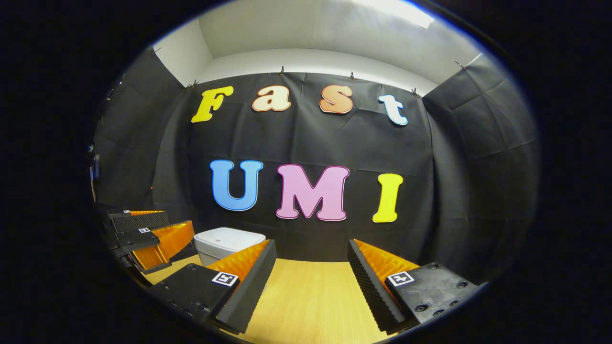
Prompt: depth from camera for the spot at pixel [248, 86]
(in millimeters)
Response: Somewhere near 790 millimeters.

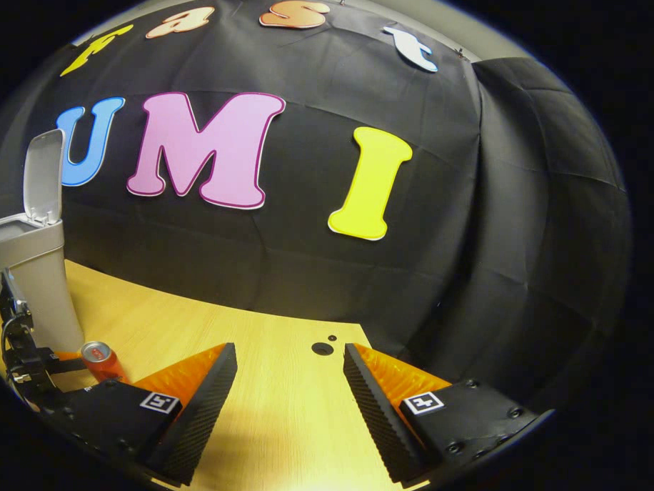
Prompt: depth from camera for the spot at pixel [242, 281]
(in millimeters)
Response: Somewhere near 555 millimeters.

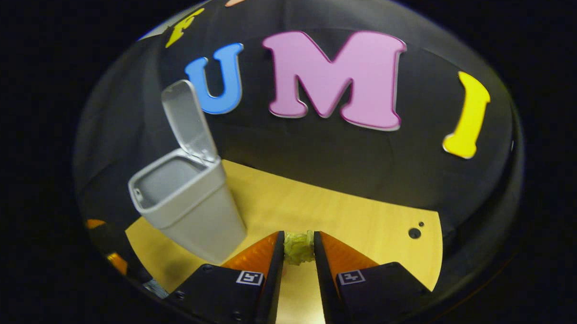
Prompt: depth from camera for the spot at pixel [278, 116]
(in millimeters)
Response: Somewhere near 447 millimeters.

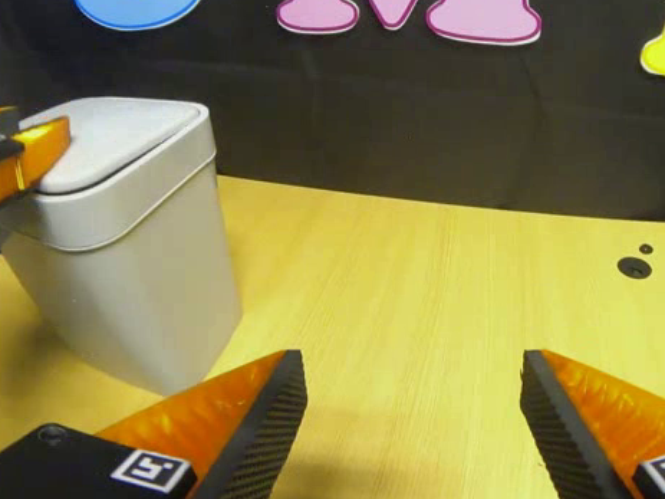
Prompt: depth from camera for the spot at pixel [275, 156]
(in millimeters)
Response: Somewhere near 757 millimeters.

